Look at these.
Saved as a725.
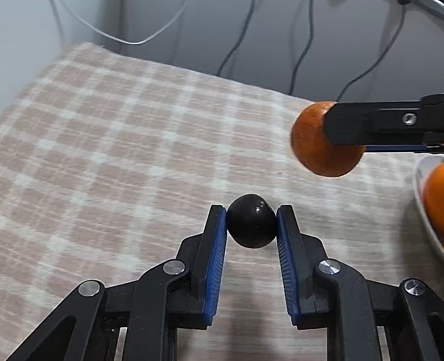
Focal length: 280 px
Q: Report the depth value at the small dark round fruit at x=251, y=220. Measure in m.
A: Around 0.116 m
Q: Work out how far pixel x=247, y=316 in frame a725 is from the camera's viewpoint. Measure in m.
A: Around 0.154 m
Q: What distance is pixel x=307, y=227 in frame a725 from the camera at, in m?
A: Around 0.206 m
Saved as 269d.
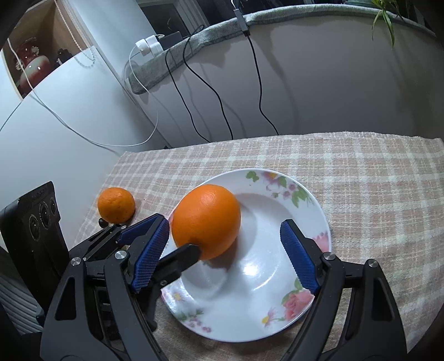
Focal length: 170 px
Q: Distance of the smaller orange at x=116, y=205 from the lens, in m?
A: Around 0.244 m
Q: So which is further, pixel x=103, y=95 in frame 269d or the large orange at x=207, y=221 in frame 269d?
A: Pixel x=103, y=95 in frame 269d
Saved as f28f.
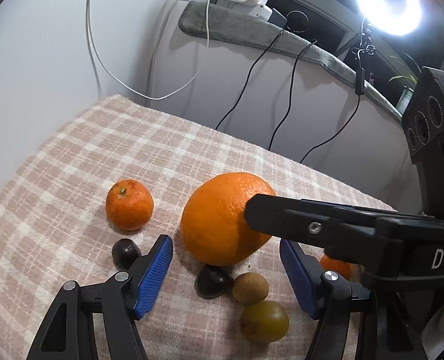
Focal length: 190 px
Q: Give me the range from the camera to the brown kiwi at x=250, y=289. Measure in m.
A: Around 0.118 m
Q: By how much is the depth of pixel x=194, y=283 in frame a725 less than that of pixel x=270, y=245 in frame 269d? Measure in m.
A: 0.076 m
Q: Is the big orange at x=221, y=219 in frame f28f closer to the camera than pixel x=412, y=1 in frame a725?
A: Yes
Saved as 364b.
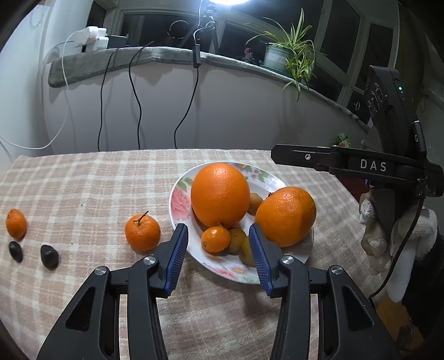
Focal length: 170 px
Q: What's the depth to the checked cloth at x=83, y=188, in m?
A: Around 0.187 m
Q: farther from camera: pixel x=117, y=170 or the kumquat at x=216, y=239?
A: Pixel x=117, y=170
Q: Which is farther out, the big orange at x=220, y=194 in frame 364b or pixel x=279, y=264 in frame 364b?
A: The big orange at x=220, y=194 in frame 364b
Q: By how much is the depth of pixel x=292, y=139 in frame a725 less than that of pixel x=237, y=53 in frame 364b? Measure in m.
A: 0.778 m
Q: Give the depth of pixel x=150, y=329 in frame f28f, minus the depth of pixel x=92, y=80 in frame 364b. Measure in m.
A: -0.190 m
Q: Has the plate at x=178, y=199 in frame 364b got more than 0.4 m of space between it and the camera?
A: No
